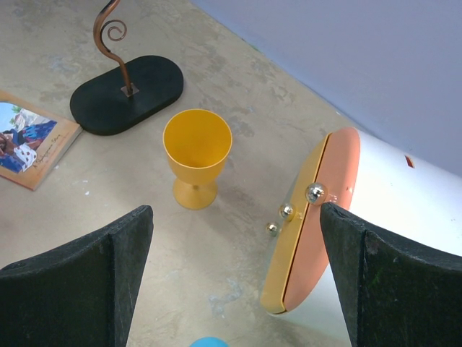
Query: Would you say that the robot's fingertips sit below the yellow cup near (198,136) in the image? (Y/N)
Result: Y.
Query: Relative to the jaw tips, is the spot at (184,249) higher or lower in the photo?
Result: Lower.
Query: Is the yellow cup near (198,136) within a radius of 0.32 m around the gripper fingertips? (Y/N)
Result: Y.
